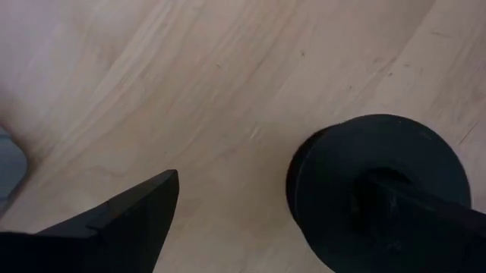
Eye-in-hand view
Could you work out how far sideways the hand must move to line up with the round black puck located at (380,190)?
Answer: 3.8 centimetres right or so.
